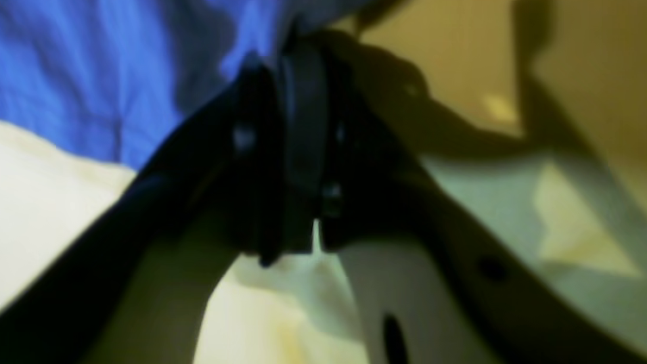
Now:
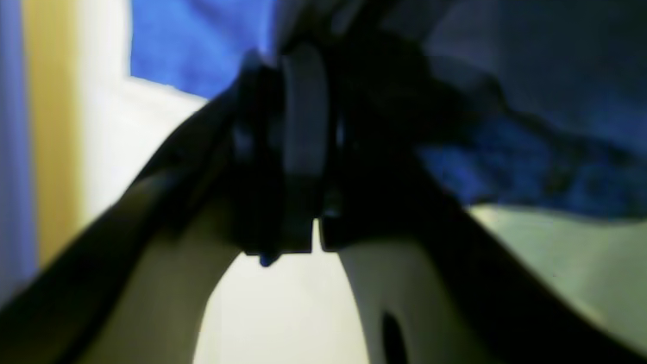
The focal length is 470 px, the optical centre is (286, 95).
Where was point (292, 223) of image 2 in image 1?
on the gripper
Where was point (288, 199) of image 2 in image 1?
on the gripper
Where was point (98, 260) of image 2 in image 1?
on the gripper
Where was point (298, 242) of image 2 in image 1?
on the gripper
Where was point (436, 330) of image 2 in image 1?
on the gripper
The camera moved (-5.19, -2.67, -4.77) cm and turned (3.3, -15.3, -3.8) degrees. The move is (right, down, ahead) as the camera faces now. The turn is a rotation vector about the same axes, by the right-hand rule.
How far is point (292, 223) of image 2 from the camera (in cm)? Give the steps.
Same point in image 1: it moves with the camera, so can't triangulate
Depth ≈ 9.6 cm
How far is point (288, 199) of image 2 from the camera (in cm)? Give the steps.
Same point in image 1: it moves with the camera, so can't triangulate
Depth ≈ 9.3 cm
